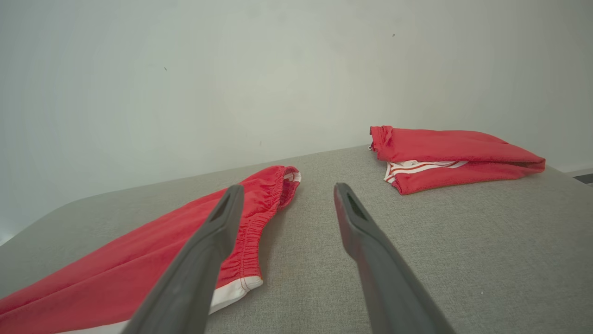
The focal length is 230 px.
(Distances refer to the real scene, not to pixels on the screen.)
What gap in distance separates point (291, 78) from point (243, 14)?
179 mm

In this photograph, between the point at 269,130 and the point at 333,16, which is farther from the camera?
the point at 269,130

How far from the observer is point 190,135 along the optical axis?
2.173 ft

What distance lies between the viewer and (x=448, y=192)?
0.292 m

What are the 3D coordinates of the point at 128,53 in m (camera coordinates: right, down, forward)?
(-0.435, -0.341, 0.570)

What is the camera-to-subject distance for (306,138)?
66.0 centimetres

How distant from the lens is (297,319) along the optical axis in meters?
0.197

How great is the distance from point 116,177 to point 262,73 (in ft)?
1.919

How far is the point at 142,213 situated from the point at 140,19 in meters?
0.494

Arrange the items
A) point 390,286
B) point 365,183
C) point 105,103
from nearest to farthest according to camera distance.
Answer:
point 390,286 < point 365,183 < point 105,103

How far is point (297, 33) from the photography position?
543mm

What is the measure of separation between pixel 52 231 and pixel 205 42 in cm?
51.7

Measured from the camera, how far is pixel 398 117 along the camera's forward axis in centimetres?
62.7

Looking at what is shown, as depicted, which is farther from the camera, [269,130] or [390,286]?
[269,130]

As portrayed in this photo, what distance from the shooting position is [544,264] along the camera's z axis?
191 mm

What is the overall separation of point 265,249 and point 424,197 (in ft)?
0.695

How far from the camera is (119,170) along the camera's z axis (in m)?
0.719

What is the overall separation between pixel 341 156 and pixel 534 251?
0.309 m

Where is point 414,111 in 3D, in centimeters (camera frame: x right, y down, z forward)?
(32.5, -20.3, 61.8)

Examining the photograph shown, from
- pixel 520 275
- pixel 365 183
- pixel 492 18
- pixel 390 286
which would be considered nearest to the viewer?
pixel 390 286

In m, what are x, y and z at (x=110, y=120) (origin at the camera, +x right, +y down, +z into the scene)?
(-0.545, -0.190, 0.648)

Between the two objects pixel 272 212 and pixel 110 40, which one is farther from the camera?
pixel 110 40

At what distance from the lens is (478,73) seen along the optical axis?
1.852 feet
